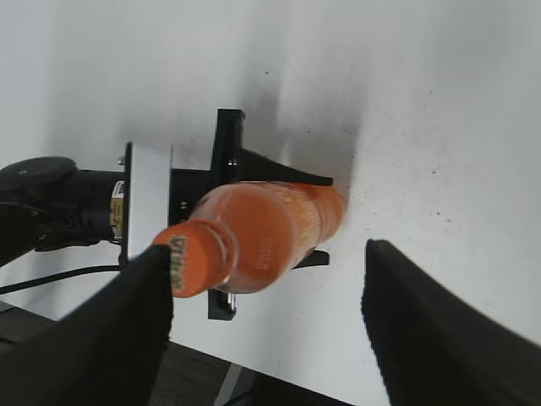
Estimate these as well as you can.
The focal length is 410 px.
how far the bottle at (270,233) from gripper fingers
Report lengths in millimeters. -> about 84 millimeters
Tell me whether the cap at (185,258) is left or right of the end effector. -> left
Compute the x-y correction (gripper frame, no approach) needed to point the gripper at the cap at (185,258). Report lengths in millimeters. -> left by 32 millimeters, down by 20 millimeters
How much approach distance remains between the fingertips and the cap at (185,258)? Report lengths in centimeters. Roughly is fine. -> about 4 centimeters
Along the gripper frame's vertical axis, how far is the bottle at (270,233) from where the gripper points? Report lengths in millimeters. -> down by 32 millimeters
